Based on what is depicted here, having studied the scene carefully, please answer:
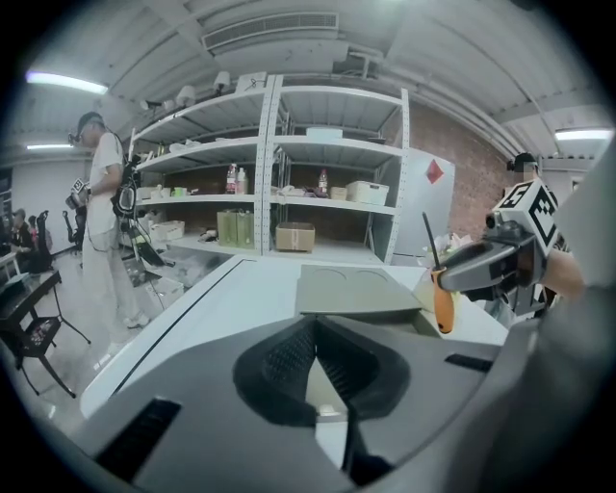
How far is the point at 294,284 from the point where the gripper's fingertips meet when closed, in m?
0.28

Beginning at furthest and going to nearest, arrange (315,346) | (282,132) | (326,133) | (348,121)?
(282,132) → (348,121) → (326,133) → (315,346)

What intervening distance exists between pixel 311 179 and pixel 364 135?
0.79 meters

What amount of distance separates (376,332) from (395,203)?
3.633ft

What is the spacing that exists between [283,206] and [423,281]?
1.46 m

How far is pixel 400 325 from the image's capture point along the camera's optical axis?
0.24 m

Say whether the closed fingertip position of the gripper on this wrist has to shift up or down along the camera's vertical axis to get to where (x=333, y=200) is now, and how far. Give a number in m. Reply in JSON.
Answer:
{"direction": "up", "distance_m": 0.366}

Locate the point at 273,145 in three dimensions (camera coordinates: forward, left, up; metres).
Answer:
(0.876, 0.256, 0.704)

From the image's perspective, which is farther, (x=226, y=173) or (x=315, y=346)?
(x=226, y=173)

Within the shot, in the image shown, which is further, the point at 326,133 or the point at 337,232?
the point at 337,232

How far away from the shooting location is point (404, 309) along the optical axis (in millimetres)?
228

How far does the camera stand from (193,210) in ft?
5.43

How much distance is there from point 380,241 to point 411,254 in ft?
0.95

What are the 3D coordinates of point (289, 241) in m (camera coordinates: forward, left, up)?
(1.044, 0.156, 0.042)

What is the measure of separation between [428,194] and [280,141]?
1.17 m

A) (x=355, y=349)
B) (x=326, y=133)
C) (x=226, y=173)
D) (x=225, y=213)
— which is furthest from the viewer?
(x=226, y=173)

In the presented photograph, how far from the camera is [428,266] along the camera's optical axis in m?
0.28

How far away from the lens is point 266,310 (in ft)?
0.90

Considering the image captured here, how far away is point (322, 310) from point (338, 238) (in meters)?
1.48

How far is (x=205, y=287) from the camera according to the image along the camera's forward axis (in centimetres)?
31.3

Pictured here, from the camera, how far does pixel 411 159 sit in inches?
33.87

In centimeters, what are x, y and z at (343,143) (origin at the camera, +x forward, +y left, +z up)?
(82.7, -21.2, 67.7)

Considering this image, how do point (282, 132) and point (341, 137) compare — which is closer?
point (341, 137)

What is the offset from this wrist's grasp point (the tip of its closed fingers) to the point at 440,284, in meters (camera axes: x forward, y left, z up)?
(0.030, -0.150, 0.007)

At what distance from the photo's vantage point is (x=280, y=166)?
1409 millimetres

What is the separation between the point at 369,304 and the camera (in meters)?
0.24

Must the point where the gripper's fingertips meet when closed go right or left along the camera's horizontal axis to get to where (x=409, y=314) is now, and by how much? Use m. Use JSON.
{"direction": "right", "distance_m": 0.189}
